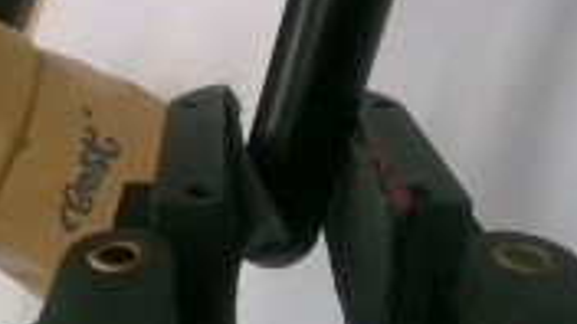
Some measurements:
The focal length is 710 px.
Compute the depth of the spot at pixel (558, 34) in camera coordinates. In inches, please.
=> approximately 6 inches
How far is the spot at pixel (558, 34) away from the spot at pixel (516, 132)? In inches, please.
=> approximately 1 inch
How far does the spot at pixel (319, 270) lie from the point of view of this shot? In inches, please.
=> approximately 7 inches
How far away from the viewer does the spot at pixel (322, 296) sit? In inches, please.
=> approximately 7 inches
